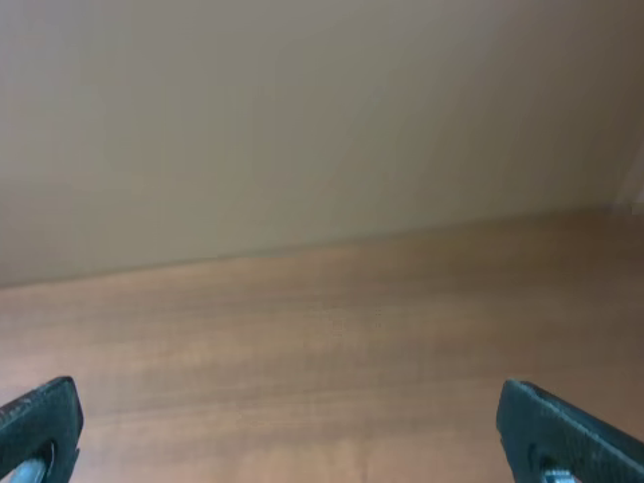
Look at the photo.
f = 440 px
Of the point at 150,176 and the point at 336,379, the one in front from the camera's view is the point at 336,379.
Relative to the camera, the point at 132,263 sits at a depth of 563 millimetres.
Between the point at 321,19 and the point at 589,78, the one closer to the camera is the point at 321,19.
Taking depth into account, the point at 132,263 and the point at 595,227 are 616 millimetres apart.
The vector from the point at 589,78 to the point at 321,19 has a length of 325 millimetres.
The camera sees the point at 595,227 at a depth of 593 millimetres.
